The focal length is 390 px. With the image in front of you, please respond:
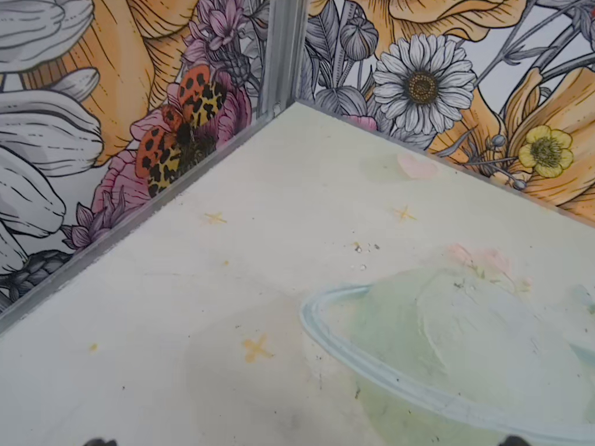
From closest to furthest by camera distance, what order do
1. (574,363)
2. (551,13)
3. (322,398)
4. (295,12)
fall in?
1. (322,398)
2. (574,363)
3. (551,13)
4. (295,12)

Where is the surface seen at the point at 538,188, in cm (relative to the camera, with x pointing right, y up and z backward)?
(31.1, 4.2, -50.2)

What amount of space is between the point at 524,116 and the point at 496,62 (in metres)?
0.069

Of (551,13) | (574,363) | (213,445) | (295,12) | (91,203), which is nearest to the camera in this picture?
(213,445)

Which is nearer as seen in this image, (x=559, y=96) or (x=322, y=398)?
(x=322, y=398)

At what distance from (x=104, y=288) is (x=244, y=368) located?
0.411 ft

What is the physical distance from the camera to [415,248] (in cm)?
38.6

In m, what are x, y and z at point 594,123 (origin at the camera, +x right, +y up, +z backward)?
(0.333, 0.104, -0.436)

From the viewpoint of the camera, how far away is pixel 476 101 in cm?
48.7

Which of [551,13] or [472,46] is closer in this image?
[551,13]

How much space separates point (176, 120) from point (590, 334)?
446 mm

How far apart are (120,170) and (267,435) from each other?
0.271 m

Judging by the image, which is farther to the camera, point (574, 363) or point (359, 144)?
point (359, 144)

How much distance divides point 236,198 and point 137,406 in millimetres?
204

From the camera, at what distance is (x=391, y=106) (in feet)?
1.797

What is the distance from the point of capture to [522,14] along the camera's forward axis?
422 mm

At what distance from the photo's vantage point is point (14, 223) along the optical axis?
30.9 centimetres

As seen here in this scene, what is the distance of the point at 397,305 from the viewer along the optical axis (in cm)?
33.3

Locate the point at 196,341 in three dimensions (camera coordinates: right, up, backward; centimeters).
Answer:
(-7.3, -8.1, -28.5)

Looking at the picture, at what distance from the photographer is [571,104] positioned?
0.439 meters

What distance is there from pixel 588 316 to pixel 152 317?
0.382 m

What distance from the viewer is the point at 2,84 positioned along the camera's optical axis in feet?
0.874

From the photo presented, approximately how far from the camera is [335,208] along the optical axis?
1.353 feet
